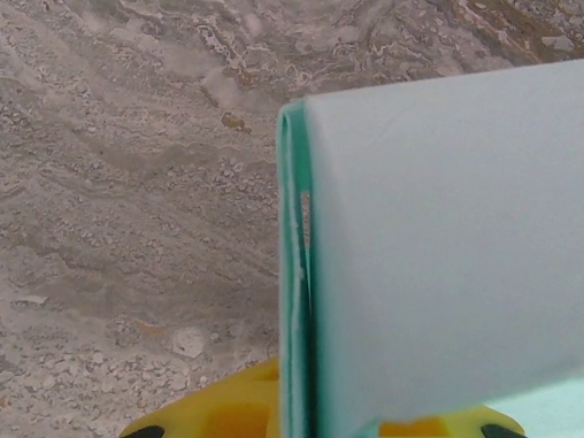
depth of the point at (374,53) Approximately 19.0 cm
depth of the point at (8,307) Approximately 15.2 cm
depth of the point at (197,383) Approximately 15.4 cm
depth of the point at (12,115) Approximately 16.6 cm
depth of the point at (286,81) Approximately 18.2 cm
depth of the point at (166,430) Approximately 6.3 cm
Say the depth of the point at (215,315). Approximately 15.9 cm
